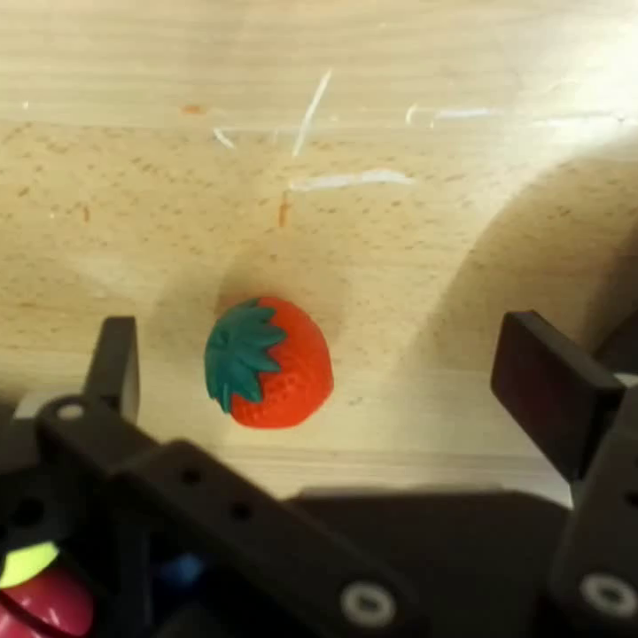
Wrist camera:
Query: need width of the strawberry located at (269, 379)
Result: Roughly 41 millimetres.
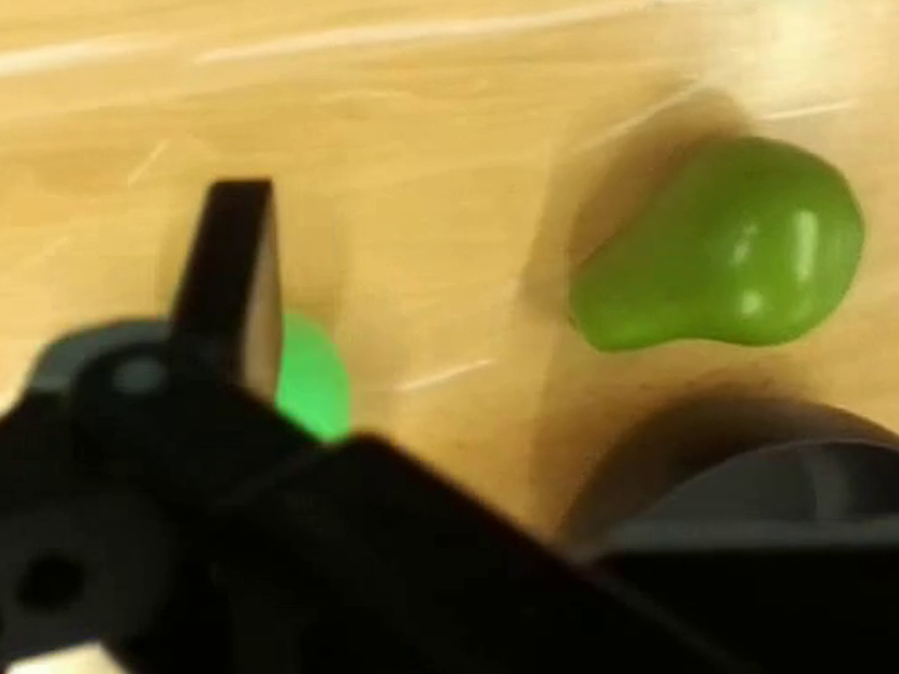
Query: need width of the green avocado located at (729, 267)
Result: Roughly 80 millimetres.
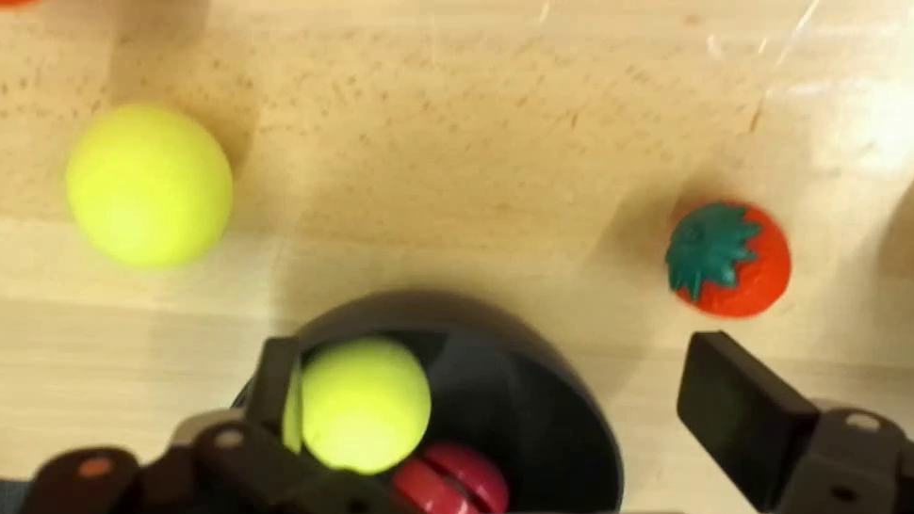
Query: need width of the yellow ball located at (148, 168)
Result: Roughly 56 millimetres.
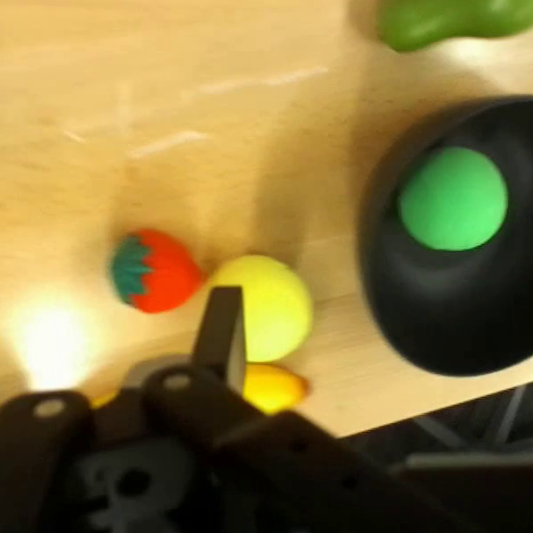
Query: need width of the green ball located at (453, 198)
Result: Roughly 59 millimetres.
